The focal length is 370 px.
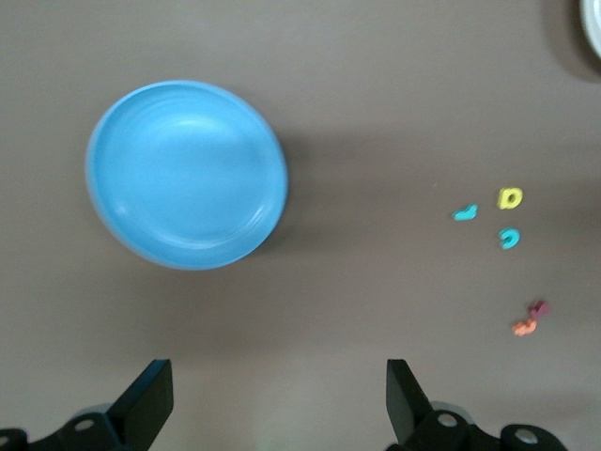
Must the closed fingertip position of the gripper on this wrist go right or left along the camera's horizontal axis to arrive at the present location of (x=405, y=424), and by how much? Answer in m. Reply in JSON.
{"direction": "right", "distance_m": 0.045}

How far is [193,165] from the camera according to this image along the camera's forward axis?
1.257 ft

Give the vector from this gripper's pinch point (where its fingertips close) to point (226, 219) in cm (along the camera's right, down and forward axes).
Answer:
(-7.5, -7.4, 24.3)

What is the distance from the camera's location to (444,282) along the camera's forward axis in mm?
475

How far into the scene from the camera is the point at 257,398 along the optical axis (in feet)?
1.69

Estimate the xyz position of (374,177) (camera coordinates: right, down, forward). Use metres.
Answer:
(0.080, -0.059, 0.412)

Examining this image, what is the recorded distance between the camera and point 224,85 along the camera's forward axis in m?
0.36

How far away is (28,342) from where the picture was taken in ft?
1.46

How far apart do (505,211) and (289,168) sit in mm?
273

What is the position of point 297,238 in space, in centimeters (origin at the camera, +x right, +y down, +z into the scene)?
(-0.7, 1.0, 43.1)

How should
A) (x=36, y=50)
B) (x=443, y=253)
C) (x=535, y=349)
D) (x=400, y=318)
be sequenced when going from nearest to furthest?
(x=36, y=50)
(x=443, y=253)
(x=400, y=318)
(x=535, y=349)

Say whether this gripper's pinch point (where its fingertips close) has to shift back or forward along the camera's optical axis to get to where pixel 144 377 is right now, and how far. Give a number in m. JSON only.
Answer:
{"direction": "back", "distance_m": 0.032}

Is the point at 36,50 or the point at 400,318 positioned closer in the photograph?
the point at 36,50

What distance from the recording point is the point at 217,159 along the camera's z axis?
0.38 metres

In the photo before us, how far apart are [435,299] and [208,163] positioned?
334 millimetres

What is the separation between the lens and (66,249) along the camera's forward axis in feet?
1.33

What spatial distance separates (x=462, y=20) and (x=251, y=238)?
0.31m

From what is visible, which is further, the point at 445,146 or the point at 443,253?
the point at 443,253

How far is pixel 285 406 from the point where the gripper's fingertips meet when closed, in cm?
41.1

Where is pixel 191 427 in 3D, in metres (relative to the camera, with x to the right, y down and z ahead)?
(-0.163, 0.286, 0.524)

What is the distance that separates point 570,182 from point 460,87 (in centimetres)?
19.3

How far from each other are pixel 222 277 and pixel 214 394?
0.608 ft

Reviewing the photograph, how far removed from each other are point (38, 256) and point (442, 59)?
48.9cm

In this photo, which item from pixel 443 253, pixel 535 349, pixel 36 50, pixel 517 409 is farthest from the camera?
pixel 517 409

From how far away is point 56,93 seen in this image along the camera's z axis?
1.138ft

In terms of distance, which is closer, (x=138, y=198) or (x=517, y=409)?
(x=138, y=198)

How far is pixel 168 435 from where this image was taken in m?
0.53
